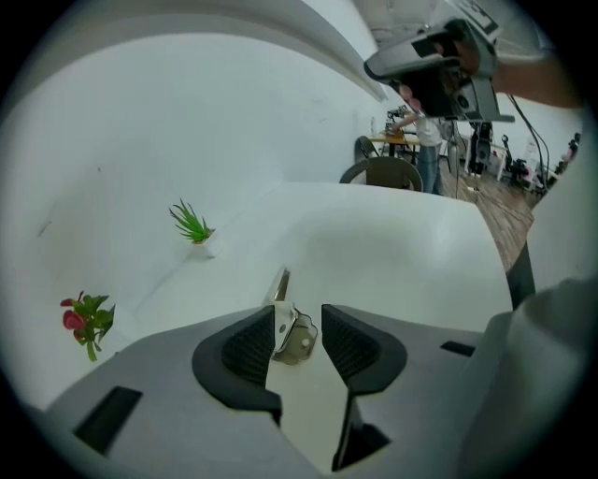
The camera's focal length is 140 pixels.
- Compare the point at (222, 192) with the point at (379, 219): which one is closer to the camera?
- The nearer one is the point at (379, 219).
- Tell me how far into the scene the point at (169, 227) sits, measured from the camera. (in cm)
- Roughly 26.6cm from the viewpoint.
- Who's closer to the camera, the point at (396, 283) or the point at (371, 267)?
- The point at (396, 283) is the nearer one.
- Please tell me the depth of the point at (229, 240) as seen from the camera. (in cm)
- Its depth is about 32.4cm.
